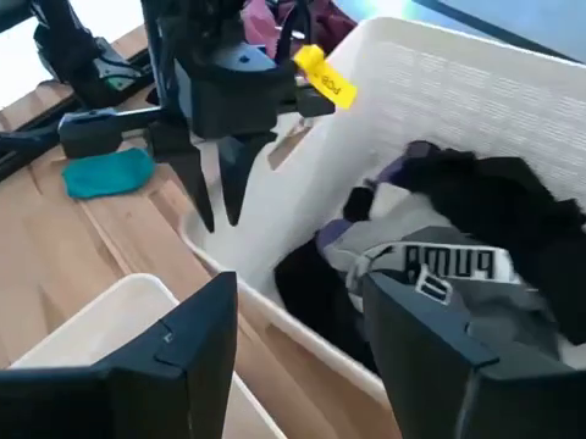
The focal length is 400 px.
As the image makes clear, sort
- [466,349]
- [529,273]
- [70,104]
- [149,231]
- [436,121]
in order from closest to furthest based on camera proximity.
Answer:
[466,349]
[529,273]
[436,121]
[149,231]
[70,104]

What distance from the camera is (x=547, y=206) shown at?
0.361m

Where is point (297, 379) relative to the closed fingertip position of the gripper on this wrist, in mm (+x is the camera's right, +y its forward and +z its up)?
(-1, 327, -158)

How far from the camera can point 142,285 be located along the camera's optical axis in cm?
28.1

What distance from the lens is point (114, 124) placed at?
232 millimetres

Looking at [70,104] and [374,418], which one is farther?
[70,104]

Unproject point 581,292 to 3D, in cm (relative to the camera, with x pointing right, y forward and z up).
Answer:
(23.8, 33.7, -6.0)

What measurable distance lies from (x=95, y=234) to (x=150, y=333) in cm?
56.3

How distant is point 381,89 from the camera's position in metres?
0.430

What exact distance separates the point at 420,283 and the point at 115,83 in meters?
0.644

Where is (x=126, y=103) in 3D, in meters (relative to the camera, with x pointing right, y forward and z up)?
(-0.306, 0.707, 0.214)

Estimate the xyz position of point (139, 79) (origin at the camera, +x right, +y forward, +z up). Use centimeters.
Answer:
(-28.3, 71.1, 25.7)

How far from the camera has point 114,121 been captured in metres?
0.234

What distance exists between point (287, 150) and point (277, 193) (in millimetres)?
44

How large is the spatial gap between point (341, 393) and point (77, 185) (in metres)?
0.494

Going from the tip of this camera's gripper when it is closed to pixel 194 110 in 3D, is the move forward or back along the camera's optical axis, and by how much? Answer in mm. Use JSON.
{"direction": "forward", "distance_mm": 101}

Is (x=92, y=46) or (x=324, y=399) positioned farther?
(x=92, y=46)

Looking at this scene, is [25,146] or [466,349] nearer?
[466,349]

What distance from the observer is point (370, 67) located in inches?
16.14

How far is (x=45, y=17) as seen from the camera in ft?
1.775

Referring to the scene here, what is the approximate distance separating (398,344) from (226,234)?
0.277 m

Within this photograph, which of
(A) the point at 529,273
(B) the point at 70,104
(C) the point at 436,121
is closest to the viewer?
(A) the point at 529,273

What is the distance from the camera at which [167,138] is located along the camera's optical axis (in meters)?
0.247

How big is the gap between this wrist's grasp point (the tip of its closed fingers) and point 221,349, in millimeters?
38

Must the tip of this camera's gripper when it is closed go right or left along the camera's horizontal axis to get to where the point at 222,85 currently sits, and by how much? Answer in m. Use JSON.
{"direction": "left", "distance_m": 0.041}

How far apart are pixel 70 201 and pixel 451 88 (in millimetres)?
556

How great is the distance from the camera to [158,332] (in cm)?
6.8
